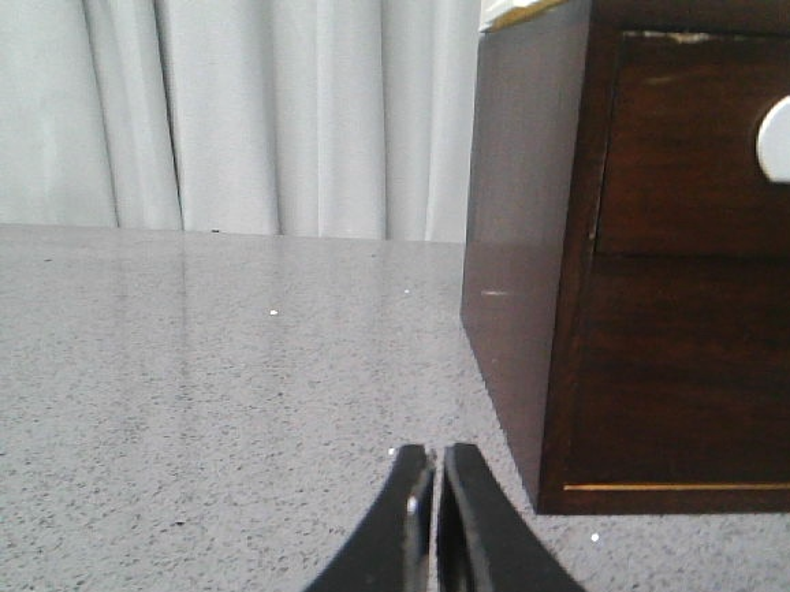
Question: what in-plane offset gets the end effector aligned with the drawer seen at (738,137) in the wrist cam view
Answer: Right: 4.4 inches, up: 1.6 inches

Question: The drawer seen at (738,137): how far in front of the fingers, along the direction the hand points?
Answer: Approximately 6.1 inches

